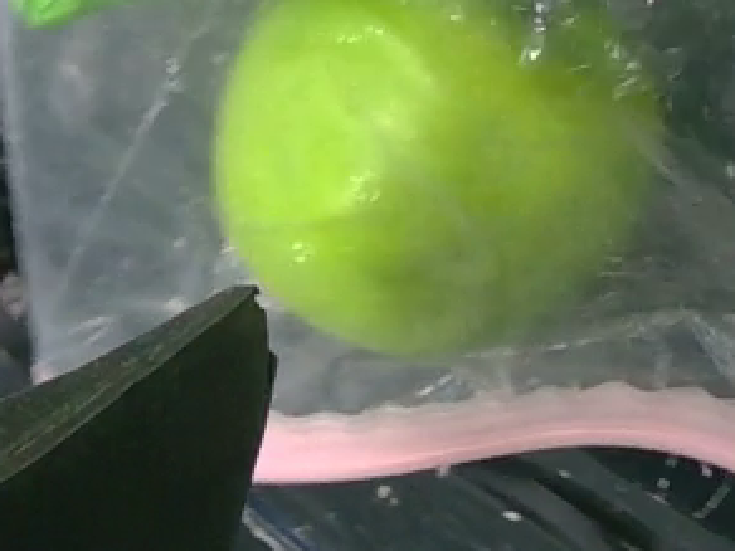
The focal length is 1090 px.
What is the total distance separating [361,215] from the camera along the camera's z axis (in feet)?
0.587

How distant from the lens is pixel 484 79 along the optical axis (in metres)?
0.171

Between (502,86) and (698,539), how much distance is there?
145 millimetres

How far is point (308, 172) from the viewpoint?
182 millimetres

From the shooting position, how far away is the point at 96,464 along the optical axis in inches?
4.12

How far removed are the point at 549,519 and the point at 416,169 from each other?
6.24 inches

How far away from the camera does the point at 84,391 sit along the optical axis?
0.112m

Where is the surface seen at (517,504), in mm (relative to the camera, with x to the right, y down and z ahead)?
(43, 64, 310)

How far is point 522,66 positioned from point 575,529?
0.536ft

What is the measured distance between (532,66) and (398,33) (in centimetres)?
2.2

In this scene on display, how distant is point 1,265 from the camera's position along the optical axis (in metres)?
0.507

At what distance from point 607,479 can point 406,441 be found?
0.098 m

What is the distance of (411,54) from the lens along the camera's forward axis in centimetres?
17.1

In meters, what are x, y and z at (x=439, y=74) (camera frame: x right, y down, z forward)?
(0.011, -0.032, 0.170)

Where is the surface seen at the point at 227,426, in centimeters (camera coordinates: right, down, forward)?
(-1.5, 1.7, 13.7)

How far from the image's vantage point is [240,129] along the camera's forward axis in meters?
0.195

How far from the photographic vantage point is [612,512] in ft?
0.930
